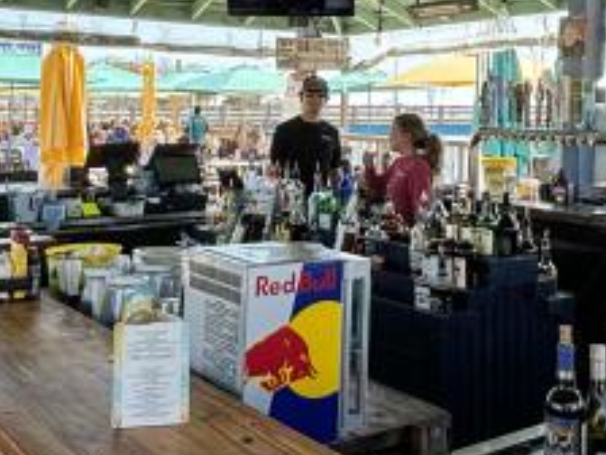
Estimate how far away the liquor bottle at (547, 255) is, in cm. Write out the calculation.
Opposite edges: (539, 231), (552, 286)
Real span ≈ 20.4 cm
Span in pixels = √((552 - 539)² + (286 - 231)²) = 57 px
Focal length ≈ 860 px
Depth = focal length × real span / span in pixels = 860 × 20.4 / 57 = 307.8 cm
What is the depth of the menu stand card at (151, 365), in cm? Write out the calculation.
Opposite edges: (151, 320), (150, 427)
Real span ≈ 18.3 cm
Span in pixels = √((151 - 150)² + (427 - 320)²) = 107 px
Depth = focal length × real span / span in pixels = 860 × 18.3 / 107 = 147.1 cm
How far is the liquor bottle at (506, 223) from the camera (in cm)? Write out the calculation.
Opposite edges: (505, 192), (506, 255)
Real span ≈ 22.9 cm
Span in pixels = √((506 - 505)² + (255 - 192)²) = 63 px
Depth = focal length × real span / span in pixels = 860 × 22.9 / 63 = 312.6 cm
